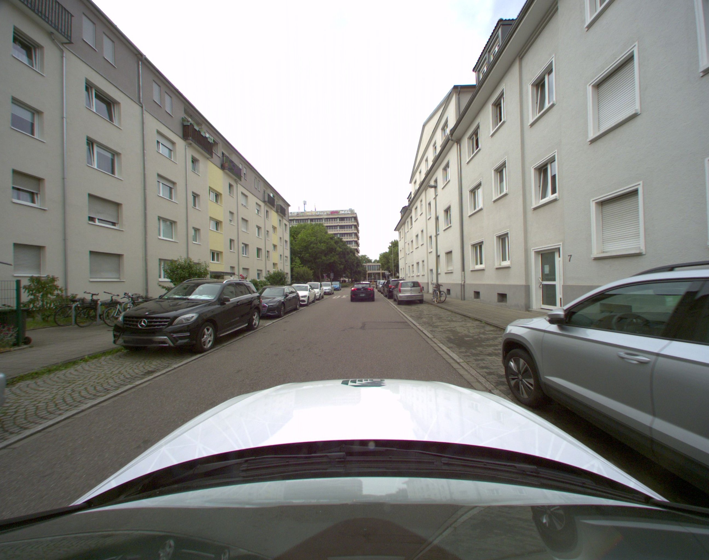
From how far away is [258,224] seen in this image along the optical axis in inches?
1314

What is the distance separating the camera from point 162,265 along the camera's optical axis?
1762 cm

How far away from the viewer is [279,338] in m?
7.63

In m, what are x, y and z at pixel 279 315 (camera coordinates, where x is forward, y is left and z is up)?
(12.40, 3.74, -1.73)

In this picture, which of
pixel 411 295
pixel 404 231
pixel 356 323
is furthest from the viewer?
pixel 404 231

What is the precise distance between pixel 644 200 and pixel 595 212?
1.33 metres

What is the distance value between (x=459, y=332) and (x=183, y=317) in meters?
7.07

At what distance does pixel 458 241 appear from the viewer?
16684 mm

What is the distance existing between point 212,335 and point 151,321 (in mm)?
1348

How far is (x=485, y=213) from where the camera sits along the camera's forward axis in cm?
1341

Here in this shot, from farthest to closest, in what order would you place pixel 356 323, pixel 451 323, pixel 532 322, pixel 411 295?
1. pixel 411 295
2. pixel 356 323
3. pixel 451 323
4. pixel 532 322

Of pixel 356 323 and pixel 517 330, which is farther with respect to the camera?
pixel 356 323

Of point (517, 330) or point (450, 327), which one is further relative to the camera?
point (450, 327)

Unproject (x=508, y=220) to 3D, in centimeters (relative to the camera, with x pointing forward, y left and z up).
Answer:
(1133, -636, 245)

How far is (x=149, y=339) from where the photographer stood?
5769mm

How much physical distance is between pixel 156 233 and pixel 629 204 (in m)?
22.0

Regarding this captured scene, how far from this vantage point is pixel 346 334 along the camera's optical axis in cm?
762

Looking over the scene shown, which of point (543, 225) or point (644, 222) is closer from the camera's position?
point (644, 222)

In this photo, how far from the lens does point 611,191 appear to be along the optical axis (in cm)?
659

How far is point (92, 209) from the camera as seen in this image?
43.2ft

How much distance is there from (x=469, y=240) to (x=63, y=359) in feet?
54.0

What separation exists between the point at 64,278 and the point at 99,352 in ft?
29.9

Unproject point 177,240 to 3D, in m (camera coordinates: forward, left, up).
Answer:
(18.84, 12.89, 2.64)
